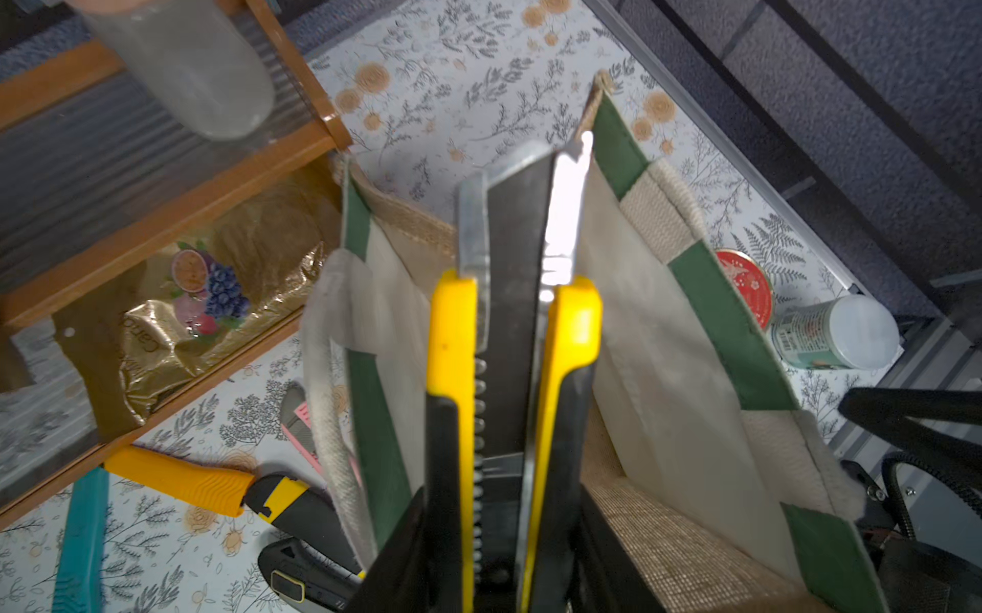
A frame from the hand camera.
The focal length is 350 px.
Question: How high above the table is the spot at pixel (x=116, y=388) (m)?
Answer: 0.056m

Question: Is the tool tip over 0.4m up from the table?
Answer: nope

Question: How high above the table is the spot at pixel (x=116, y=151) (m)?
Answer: 0.153m

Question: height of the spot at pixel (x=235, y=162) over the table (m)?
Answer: 0.156m

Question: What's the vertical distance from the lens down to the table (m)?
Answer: 0.374m

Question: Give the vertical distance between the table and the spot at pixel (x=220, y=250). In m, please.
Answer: 0.060m

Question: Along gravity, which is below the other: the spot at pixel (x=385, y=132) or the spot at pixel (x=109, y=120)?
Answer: the spot at pixel (x=385, y=132)

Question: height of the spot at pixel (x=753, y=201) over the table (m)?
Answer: 0.000m

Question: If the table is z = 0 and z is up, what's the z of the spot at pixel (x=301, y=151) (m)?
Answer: 0.158m

